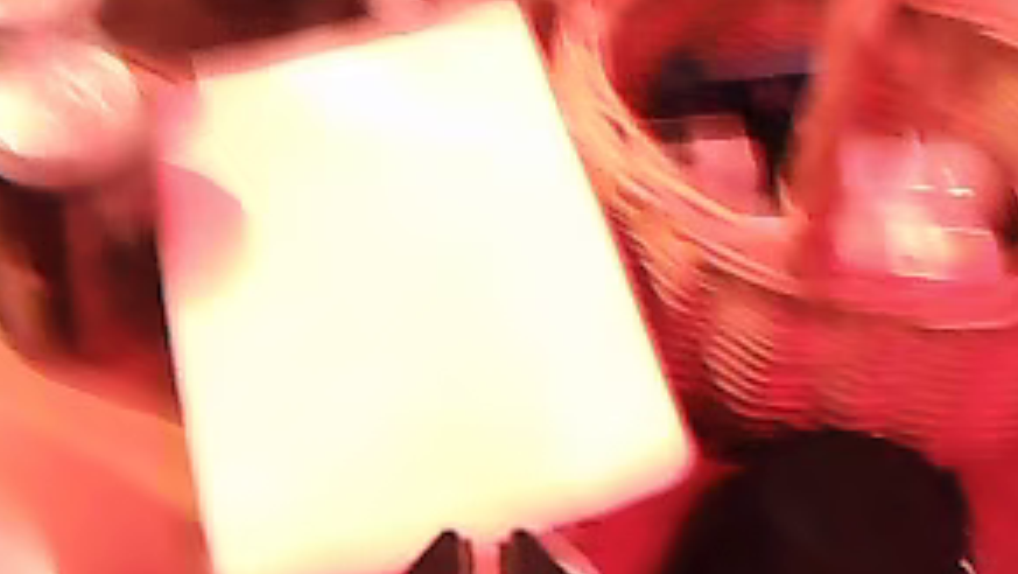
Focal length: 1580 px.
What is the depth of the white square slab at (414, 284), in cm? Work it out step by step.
Physical size ≈ 15.3 cm
Endpoints: (172, 355), (605, 229)
Size in the image = √((605 - 172)² + (355 - 229)²) = 451 px
Depth = focal length · physical size / size in the image = 1580 · 15.3 / 451 = 53.6 cm
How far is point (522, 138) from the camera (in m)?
0.559
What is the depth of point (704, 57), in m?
0.630
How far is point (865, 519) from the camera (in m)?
0.517
